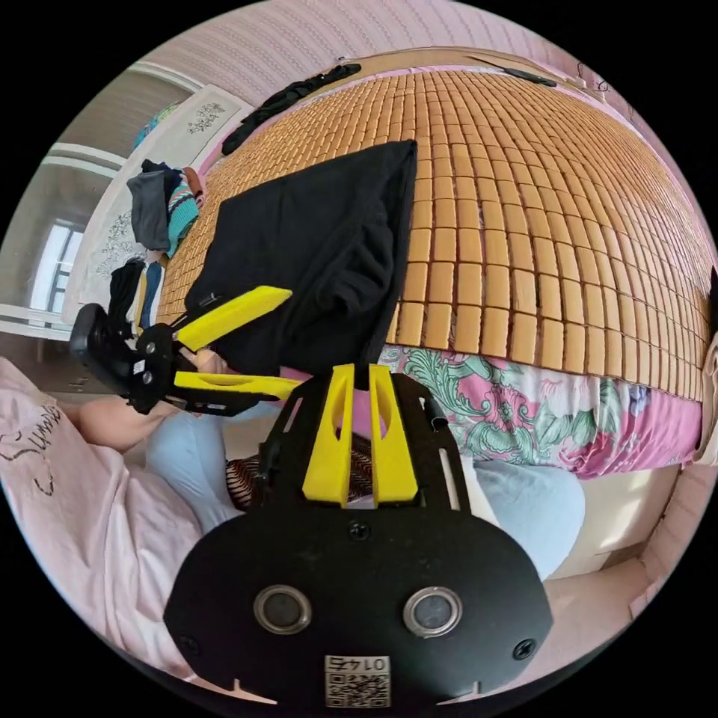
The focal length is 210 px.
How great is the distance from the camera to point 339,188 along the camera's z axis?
0.182 metres

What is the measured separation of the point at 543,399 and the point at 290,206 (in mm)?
327

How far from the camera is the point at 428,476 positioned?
0.061 metres

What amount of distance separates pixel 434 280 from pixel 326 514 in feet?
0.529

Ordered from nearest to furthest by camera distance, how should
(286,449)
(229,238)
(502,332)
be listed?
1. (286,449)
2. (502,332)
3. (229,238)

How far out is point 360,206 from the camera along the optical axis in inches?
6.50

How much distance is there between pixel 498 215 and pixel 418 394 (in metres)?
0.171

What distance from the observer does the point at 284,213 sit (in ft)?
0.695

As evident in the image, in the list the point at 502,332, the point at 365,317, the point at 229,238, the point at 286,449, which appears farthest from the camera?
the point at 229,238

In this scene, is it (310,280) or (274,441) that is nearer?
(274,441)

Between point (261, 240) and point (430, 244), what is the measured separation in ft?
0.688

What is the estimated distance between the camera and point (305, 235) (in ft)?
0.640

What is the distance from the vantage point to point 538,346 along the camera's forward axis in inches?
4.51

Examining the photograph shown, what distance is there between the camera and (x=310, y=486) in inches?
2.31

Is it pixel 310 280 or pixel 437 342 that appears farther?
pixel 310 280

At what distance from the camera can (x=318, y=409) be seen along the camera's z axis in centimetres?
8.7

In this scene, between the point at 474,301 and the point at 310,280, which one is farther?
the point at 310,280

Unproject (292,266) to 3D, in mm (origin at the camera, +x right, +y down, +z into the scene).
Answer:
(-71, -104, 198)

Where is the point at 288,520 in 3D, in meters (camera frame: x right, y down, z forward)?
(-0.019, 0.041, 0.045)

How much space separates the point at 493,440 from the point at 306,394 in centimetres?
13.9

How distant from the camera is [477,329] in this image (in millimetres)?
133

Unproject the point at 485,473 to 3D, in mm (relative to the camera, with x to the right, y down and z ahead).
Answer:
(99, 85, 136)

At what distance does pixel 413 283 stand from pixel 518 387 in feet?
0.366
